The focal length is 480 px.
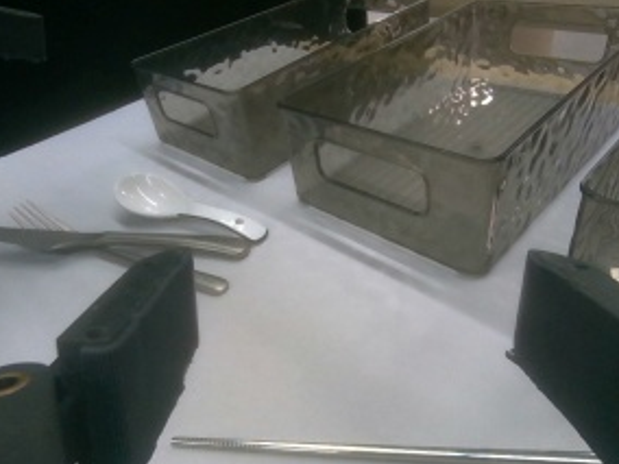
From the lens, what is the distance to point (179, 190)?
373 millimetres

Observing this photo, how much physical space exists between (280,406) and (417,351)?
72mm

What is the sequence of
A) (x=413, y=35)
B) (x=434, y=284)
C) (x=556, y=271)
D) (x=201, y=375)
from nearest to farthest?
(x=556, y=271) < (x=201, y=375) < (x=434, y=284) < (x=413, y=35)

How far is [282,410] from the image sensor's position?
0.712 feet

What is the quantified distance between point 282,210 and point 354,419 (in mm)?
175

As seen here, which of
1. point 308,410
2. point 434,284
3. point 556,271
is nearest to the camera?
point 556,271

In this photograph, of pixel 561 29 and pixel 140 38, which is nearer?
pixel 561 29

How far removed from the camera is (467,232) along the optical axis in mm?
250

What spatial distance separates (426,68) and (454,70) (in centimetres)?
5.1

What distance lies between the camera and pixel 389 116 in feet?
1.305

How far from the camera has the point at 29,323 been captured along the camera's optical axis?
0.288 metres

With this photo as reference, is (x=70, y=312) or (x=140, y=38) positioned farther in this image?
(x=140, y=38)

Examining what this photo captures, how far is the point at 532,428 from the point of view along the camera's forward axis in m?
0.194

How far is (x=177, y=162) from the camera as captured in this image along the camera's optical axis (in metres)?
0.428

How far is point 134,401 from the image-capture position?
0.220 ft

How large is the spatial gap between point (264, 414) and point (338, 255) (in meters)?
0.114

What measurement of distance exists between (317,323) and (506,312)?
9.9cm

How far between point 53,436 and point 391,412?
0.586 ft

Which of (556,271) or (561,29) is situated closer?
(556,271)

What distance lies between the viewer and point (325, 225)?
0.325 metres

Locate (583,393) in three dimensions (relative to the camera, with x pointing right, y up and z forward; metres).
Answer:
(0.046, -0.027, 0.078)

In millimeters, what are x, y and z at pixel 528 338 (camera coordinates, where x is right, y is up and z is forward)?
(43, -21, 92)

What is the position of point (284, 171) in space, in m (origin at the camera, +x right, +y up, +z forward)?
(-0.020, 0.050, 0.392)
